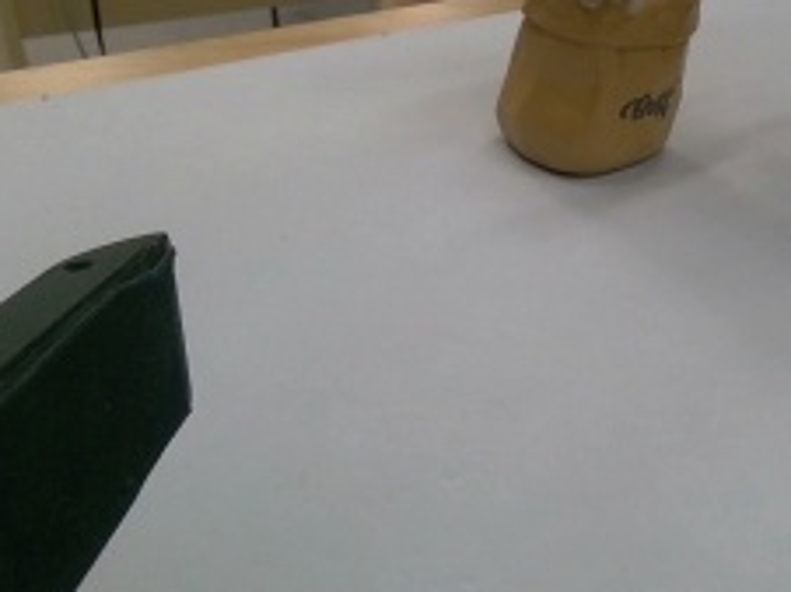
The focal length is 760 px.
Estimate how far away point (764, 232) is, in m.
0.312
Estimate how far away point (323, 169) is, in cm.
33.0
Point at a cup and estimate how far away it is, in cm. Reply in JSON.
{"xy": [589, 92], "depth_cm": 31.6}
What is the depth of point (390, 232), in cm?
29.1
